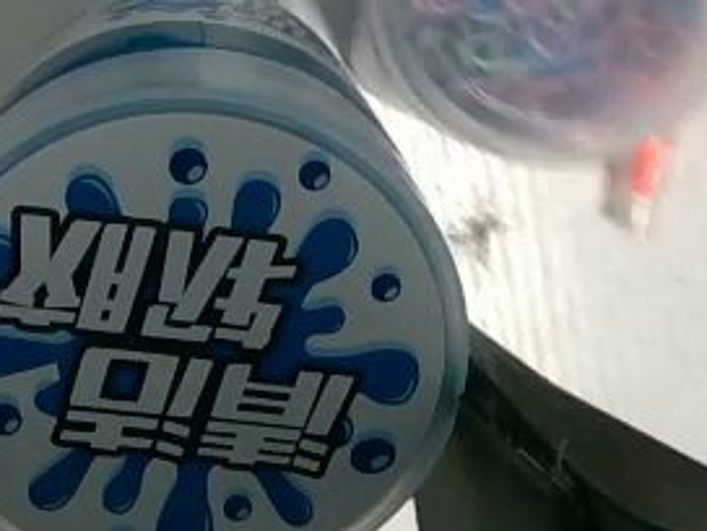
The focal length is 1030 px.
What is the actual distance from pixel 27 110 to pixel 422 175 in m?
0.120

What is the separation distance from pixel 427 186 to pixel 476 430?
11.2cm

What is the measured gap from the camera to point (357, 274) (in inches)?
4.39

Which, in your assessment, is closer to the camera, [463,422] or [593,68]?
[463,422]

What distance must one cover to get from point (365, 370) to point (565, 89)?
0.077m

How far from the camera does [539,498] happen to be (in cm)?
9.2

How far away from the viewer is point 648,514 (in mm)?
79

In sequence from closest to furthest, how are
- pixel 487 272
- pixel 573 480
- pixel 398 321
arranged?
pixel 573 480 → pixel 398 321 → pixel 487 272

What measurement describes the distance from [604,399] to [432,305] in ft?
0.446

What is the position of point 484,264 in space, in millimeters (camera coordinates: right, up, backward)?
(27, 1, -225)

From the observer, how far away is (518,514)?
0.098 m

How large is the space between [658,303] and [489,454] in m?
0.139

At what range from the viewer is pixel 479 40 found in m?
0.170

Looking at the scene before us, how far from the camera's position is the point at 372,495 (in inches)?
4.81

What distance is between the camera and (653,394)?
0.242 meters

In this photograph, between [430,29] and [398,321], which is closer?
[398,321]

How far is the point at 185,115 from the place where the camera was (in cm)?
10.2

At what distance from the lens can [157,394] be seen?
11.3 cm

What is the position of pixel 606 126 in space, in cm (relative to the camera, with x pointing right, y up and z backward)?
(4.1, 2.3, -17.4)

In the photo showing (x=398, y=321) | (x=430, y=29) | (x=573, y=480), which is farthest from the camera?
(x=430, y=29)

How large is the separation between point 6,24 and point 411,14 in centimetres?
8.2

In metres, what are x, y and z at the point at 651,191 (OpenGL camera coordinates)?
(0.061, 0.016, -0.226)
